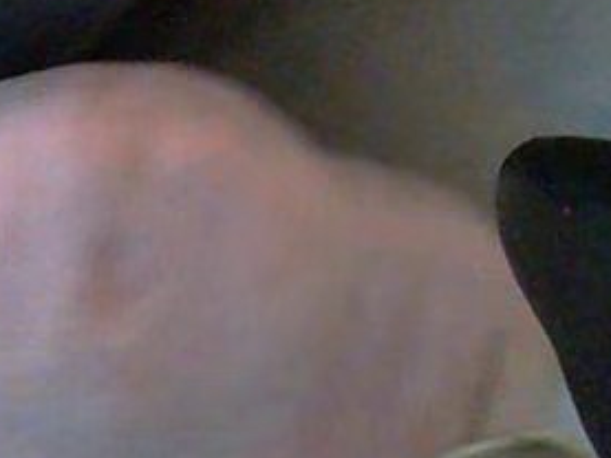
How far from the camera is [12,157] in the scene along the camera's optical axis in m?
0.154

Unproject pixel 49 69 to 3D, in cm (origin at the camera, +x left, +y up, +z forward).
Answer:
(5.2, 3.2, 17.2)

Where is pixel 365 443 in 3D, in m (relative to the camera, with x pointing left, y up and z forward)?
(-0.014, -0.054, 0.232)

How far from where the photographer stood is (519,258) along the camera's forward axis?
0.335 ft

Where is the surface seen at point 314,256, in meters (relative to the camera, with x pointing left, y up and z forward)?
(-0.001, -0.006, 0.208)

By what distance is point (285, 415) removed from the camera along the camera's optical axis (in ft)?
0.680

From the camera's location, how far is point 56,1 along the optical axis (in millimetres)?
161

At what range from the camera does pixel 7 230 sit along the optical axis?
153 millimetres

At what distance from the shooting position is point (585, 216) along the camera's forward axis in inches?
3.40

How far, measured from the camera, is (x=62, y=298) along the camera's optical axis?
160mm

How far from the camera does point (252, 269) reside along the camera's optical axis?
0.192 meters

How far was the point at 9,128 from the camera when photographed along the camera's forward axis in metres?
0.155
